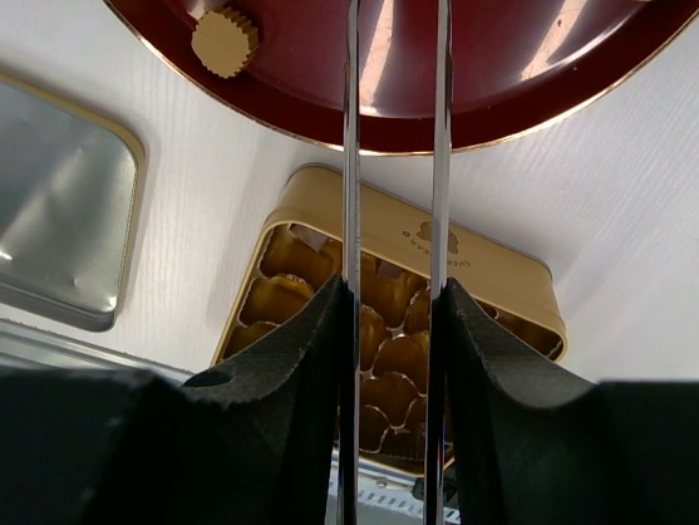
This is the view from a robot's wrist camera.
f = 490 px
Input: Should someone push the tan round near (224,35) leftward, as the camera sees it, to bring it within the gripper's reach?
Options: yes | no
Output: no
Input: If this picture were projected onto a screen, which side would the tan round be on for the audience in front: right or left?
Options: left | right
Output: left
